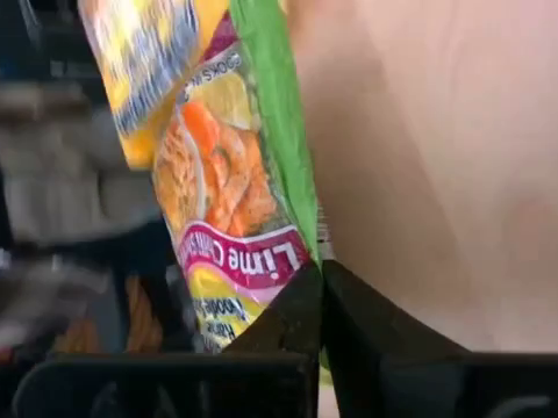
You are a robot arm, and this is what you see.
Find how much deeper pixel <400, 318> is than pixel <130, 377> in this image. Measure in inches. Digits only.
1.4
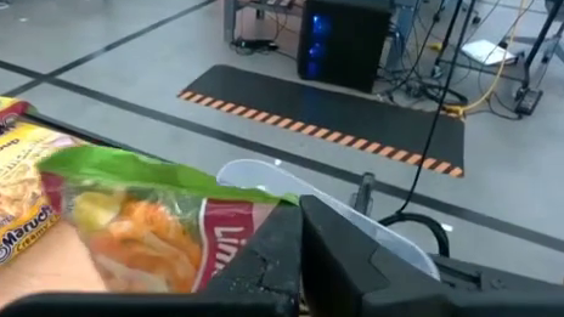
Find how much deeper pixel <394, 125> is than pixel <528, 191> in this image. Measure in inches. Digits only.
11.9
